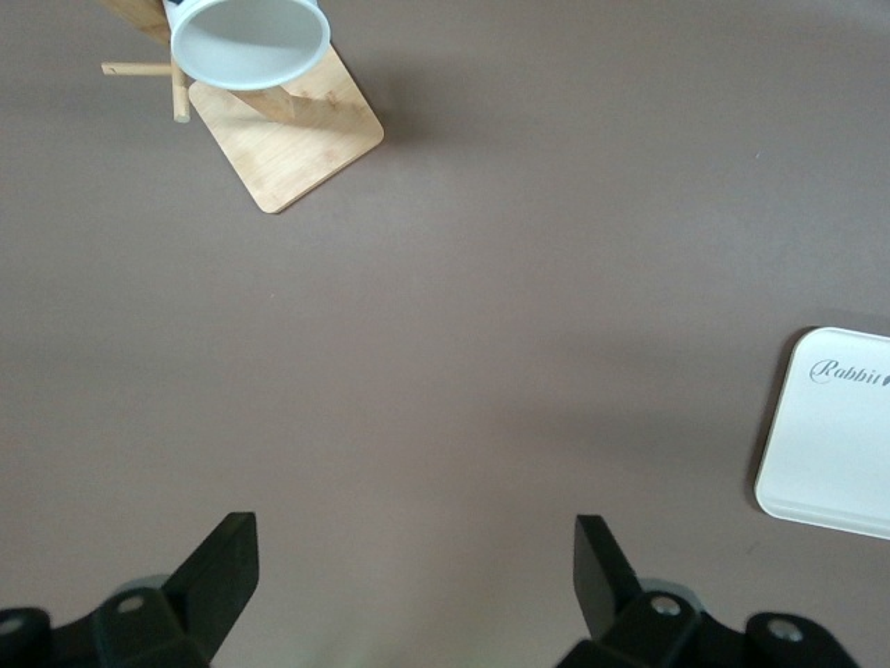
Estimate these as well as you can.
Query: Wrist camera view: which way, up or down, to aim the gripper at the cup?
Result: Up
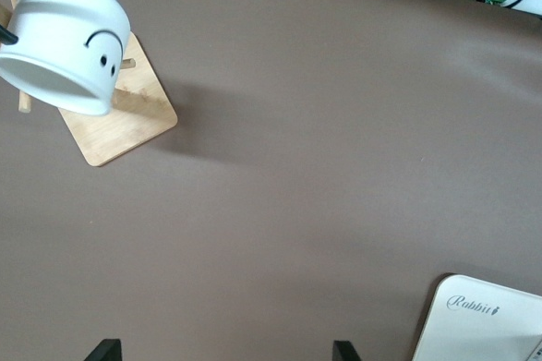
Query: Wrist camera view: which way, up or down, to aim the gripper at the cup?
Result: Up
